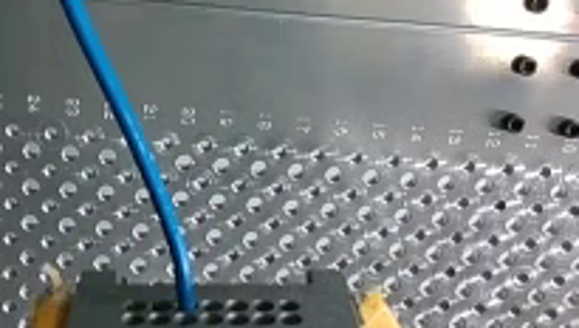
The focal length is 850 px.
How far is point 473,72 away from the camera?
448 millimetres

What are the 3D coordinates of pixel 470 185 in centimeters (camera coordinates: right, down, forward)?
(9.5, 1.2, 46.4)

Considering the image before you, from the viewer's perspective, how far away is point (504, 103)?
454mm

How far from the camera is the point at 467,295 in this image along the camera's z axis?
482 mm

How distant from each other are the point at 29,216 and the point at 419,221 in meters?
0.209

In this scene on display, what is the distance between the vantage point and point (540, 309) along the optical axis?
0.488 metres

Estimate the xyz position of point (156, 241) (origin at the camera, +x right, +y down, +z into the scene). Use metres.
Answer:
(-0.072, 0.042, 0.454)

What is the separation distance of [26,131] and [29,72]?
3.1 cm

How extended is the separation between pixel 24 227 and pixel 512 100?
264 millimetres

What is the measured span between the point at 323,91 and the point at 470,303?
147 mm

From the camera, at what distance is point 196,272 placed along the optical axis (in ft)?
1.510

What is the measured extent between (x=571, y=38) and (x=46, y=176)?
0.277 meters

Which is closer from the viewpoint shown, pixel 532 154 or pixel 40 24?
pixel 40 24

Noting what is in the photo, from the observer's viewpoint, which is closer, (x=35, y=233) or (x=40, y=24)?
(x=40, y=24)

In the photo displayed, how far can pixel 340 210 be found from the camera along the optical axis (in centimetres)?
46.0

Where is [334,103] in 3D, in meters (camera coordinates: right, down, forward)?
(0.023, -0.031, 0.444)

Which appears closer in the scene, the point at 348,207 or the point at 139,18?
the point at 139,18

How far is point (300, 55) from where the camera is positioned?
0.436 m

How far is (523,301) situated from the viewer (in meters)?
0.485

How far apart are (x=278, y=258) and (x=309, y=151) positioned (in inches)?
2.45

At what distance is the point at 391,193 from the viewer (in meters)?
0.462
